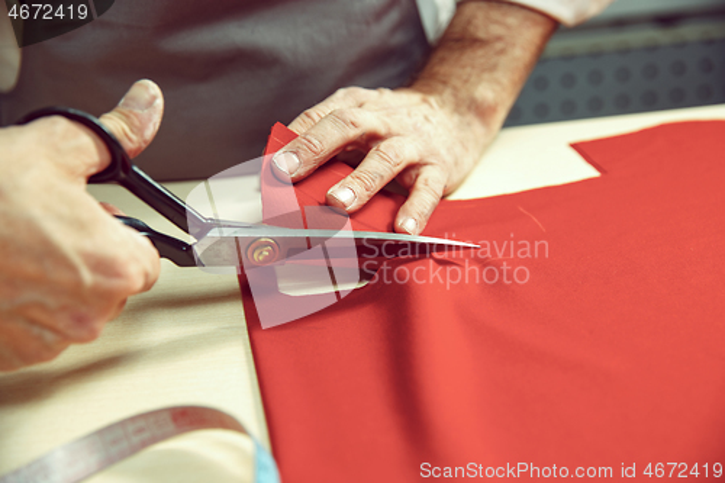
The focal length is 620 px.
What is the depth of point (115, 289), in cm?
25.8
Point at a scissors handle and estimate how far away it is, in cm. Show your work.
Position in the image: (131, 173)
Edges: (44, 108), (203, 232)
Size in the image = √((203 - 44)² + (232 - 108)²) = 202 px
Actual size ≈ 9.6 cm
Depth = focal length × actual size / size in the image = 620 × 9.6 / 202 = 29.5 cm
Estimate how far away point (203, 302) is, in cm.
33.8
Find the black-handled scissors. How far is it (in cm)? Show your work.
Position in the image: (213, 229)
Edges: (22, 121), (474, 247)
Size in the image = √((474 - 22)² + (247 - 121)²) = 469 px
Actual size ≈ 23.6 cm
Depth = focal length × actual size / size in the image = 620 × 23.6 / 469 = 31.2 cm
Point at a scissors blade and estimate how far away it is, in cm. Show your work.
Position in the image: (302, 241)
Edges: (195, 244), (479, 247)
Size in the image = √((479 - 195)² + (247 - 244)²) = 284 px
Actual size ≈ 14.6 cm
Depth = focal length × actual size / size in the image = 620 × 14.6 / 284 = 31.9 cm
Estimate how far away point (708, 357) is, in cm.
27.3
